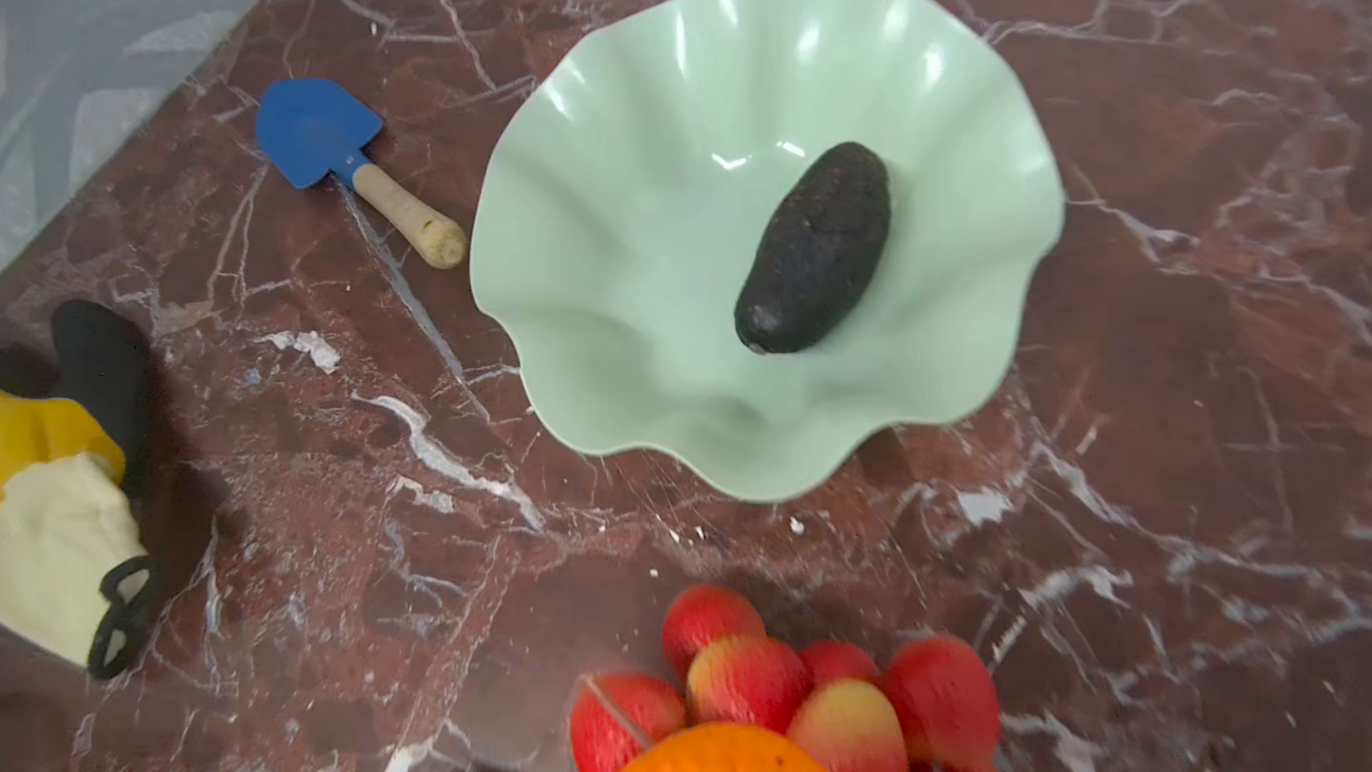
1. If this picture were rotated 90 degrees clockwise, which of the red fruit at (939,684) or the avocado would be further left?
the red fruit
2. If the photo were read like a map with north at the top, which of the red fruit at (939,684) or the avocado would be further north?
the avocado
